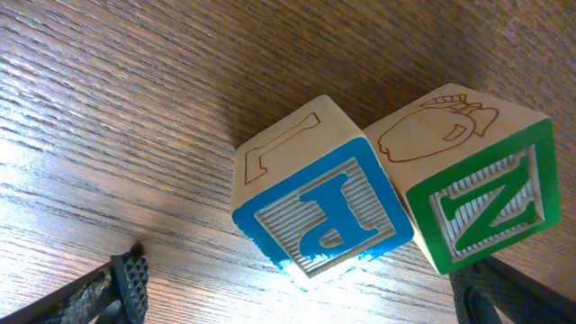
Is the blue-faced cube at [319, 212] small enough across to fit a 1.3 cm opening? Yes or no? No
